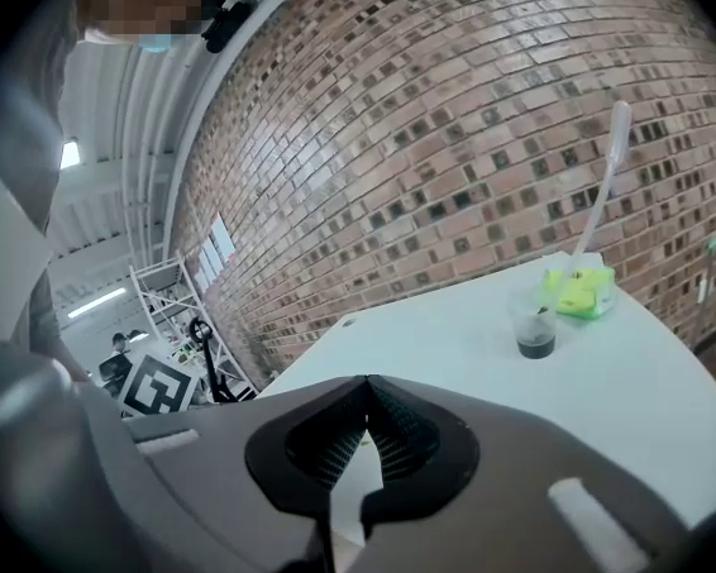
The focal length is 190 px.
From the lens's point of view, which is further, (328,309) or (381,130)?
(328,309)

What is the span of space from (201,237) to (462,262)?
1813mm

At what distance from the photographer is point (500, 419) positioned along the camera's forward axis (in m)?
0.053

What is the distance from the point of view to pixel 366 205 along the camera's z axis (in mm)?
594

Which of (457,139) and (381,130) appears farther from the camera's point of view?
(381,130)

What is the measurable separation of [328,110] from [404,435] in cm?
82.1

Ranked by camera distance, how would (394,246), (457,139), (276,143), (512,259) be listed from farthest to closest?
1. (276,143)
2. (394,246)
3. (512,259)
4. (457,139)

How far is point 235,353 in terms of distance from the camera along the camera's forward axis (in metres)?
1.867

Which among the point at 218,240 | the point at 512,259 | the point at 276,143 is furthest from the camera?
the point at 218,240

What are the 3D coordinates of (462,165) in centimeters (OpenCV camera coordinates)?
(27.9, -32.7, 41.8)

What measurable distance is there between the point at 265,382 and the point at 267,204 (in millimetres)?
1726

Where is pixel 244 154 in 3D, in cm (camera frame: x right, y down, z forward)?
(-58.2, -66.1, 77.4)

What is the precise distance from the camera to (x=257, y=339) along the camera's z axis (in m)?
1.394

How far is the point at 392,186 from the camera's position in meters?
0.532

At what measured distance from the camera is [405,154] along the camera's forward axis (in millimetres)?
476

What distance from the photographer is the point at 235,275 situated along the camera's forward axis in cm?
118.9

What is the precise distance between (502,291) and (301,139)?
825 mm

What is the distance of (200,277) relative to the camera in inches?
63.76

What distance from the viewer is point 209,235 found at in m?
1.222

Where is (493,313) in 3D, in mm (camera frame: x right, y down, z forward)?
(262, 53, 319)

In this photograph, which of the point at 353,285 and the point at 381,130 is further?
the point at 353,285

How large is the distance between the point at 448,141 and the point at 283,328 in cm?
118.5

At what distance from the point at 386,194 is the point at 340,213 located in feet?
0.594
